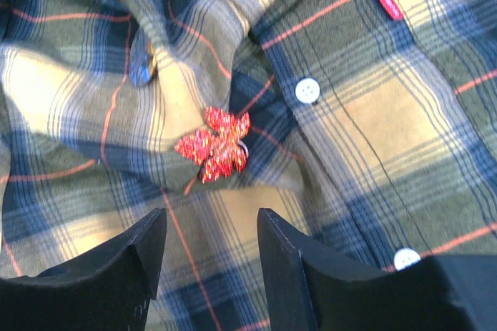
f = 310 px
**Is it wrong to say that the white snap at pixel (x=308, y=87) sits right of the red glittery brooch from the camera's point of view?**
no

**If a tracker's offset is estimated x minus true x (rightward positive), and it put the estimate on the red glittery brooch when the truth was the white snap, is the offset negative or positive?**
negative

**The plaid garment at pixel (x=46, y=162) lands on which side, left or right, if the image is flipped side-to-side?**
right

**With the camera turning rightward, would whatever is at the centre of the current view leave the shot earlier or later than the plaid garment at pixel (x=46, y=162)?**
later

